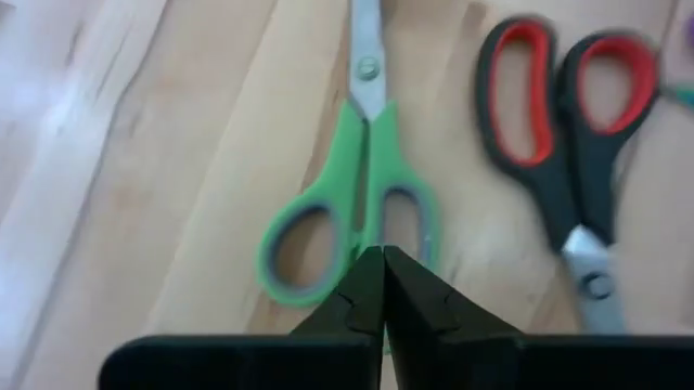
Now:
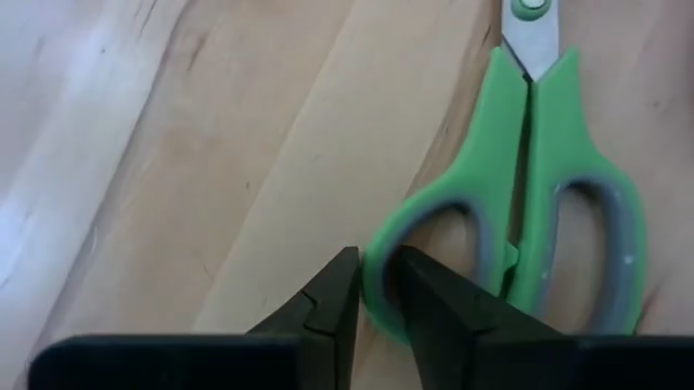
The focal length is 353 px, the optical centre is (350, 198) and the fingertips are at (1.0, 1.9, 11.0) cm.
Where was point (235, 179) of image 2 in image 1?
[167, 217]
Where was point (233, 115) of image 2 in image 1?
[161, 172]
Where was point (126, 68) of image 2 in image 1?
[83, 142]
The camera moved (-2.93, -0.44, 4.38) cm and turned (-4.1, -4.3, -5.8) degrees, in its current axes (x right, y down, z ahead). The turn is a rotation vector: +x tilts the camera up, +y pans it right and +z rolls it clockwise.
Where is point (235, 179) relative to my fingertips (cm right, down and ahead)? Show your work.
Match in image 1: (167, 217)
Lens distortion: small
With the camera's turn undone = (167, 217) rotated by (4.1, 4.3, 5.8) degrees = (200, 175)
Disparity in x = 200 - 235 = -35 px
Pixels from centre = 200 - 350 = -150 px
Depth = (focal length * move right - pixels from centre * move ahead) / disparity = (353 * (-2.93) - (-150) * 4.38) / (-35) = (-1034.29 - (-657)) / (-35) = -377.29 / (-35) = 10.8 cm
Right of the camera = (x - centre x) * depth / focal length = (235 - 350) * 10.8 / 353 = -3.5 cm
Down from the camera = (y - centre y) * depth / focal length = (179 - 198) * 10.8 / 353 = -0.6 cm
Offset = (right, down, depth) - fingertips = (-3.5, -0.6, 10.8) - (1.0, 1.9, 11.0) = (-4.5, -2.5, -0.2) cm
Between the fingers? no
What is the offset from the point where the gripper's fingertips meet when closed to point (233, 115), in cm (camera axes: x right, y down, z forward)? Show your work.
Match in image 1: (161, 172)
Lens distortion: small
With the camera's turn undone = (161, 172) rotated by (4.1, 4.3, 5.8) degrees = (197, 131)
Disparity in x = 197 - 233 = -36 px
Pixels from centre = 197 - 350 = -153 px
Depth = (focal length * move right - pixels from centre * move ahead) / disparity = (353 * (-2.93) - (-153) * 4.38) / (-36) = (-1034.29 - (-670.14)) / (-36) = -364.15 / (-36) = 10.1 cm
Right of the camera = (x - centre x) * depth / focal length = (233 - 350) * 10.1 / 353 = -3.3 cm
Down from the camera = (y - centre y) * depth / focal length = (115 - 198) * 10.1 / 353 = -2.4 cm
Offset = (right, down, depth) - fingertips = (-3.3, -2.4, 10.1) - (1.0, 1.9, 11.0) = (-4.3, -4.3, -0.9) cm
Between the fingers? no
